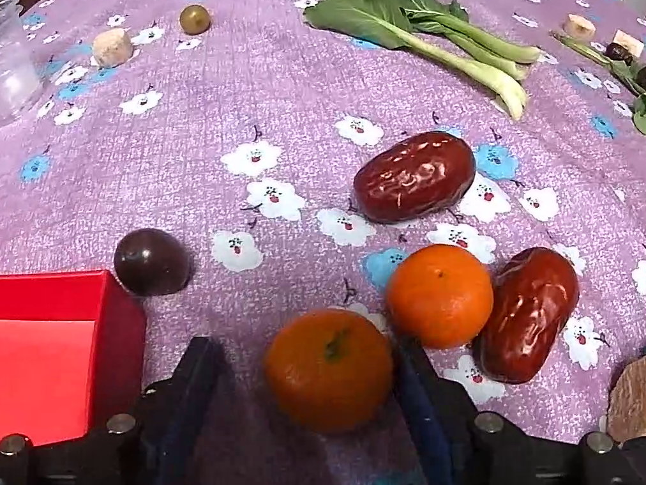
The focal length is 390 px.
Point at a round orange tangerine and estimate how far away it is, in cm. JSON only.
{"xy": [329, 370], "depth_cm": 9.5}
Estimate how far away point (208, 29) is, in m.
0.260
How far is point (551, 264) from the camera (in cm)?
10.9
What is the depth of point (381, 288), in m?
0.138
